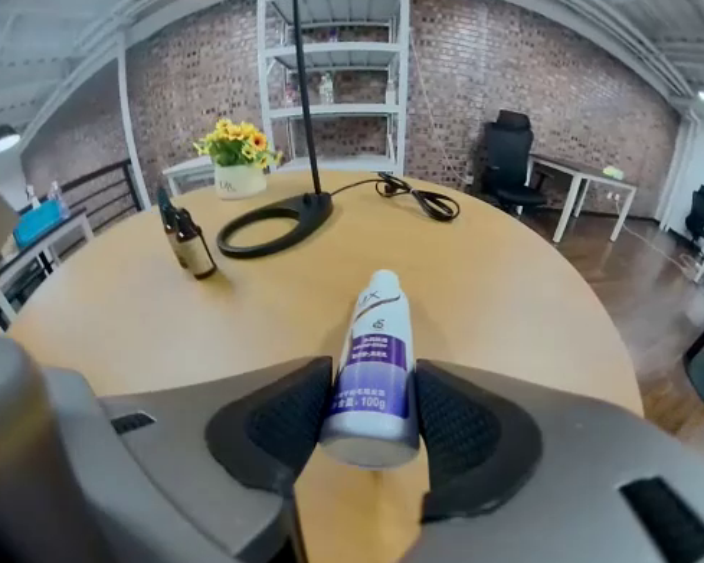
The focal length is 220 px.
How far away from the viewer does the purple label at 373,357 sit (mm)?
103 millimeters.
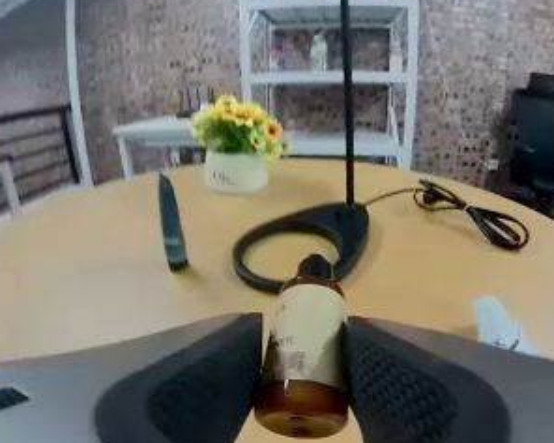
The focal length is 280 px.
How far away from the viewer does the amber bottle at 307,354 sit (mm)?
103 millimeters.
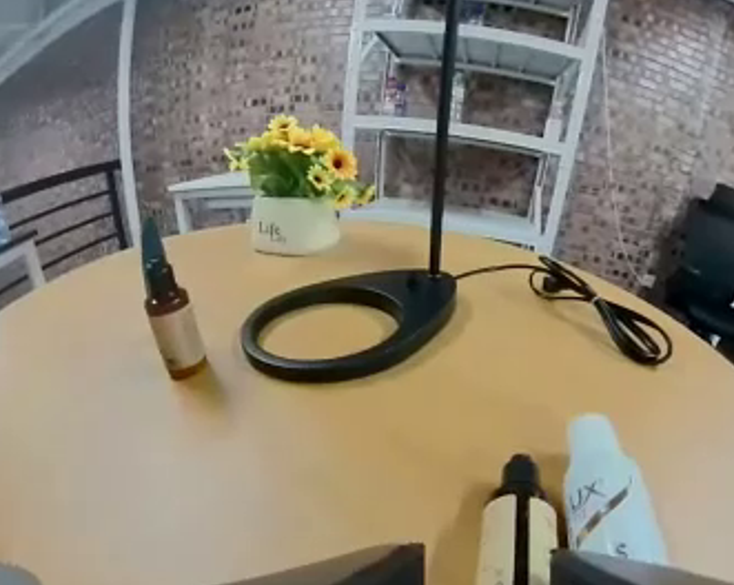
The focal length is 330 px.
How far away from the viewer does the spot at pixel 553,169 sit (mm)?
1847 millimeters.
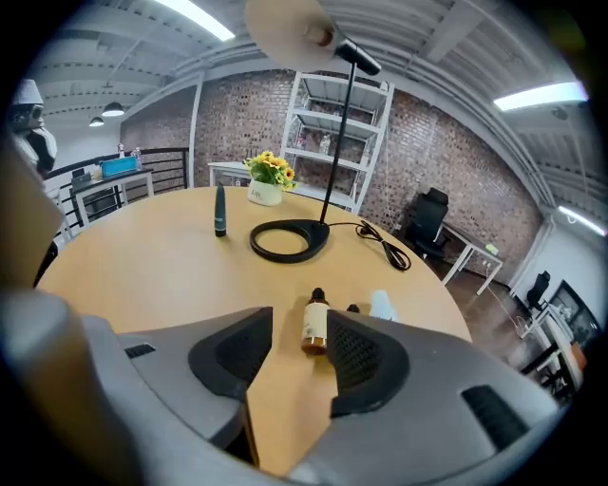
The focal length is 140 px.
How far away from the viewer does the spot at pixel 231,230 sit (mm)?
317 millimeters.
